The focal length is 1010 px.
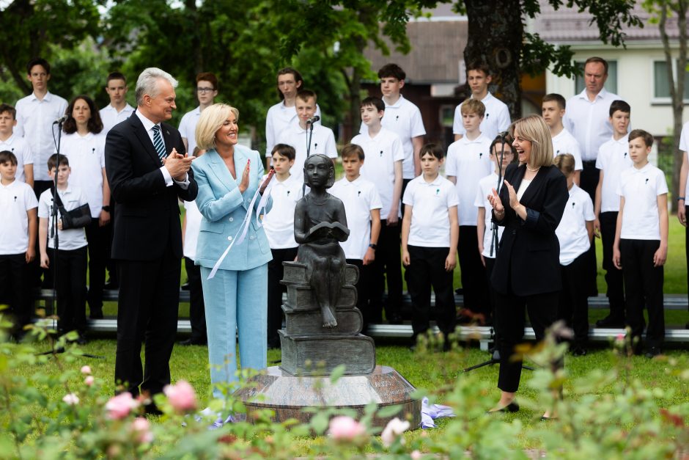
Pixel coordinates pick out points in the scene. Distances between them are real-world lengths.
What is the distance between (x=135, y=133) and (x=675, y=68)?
3491 centimetres

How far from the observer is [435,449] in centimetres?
368

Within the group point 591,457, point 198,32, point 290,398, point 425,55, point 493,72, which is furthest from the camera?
point 425,55

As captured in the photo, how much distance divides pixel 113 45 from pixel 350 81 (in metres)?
9.95

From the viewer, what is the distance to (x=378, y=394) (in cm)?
699

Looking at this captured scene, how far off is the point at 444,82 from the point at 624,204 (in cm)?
5465

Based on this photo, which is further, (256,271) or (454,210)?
(454,210)

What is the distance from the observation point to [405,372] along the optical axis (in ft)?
30.5

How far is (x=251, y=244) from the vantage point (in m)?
7.09

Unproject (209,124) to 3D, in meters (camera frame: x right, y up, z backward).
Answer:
(-0.92, 0.72, -6.87)

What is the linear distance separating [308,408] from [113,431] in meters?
0.97

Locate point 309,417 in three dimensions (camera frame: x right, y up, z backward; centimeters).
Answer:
(-23, -127, -679)

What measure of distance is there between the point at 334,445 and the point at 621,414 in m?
1.24

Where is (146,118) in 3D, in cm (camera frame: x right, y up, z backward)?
(-139, 78, -708)

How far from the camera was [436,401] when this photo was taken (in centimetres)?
788

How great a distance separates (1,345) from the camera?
4156 mm

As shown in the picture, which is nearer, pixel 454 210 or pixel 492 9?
pixel 454 210

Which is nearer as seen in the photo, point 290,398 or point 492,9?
point 290,398

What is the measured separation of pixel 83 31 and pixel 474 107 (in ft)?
38.9

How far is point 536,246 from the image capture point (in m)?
7.03

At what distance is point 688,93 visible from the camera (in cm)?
3959

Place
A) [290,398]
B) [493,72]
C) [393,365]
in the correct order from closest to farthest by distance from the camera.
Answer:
[290,398], [393,365], [493,72]

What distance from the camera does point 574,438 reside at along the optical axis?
337cm
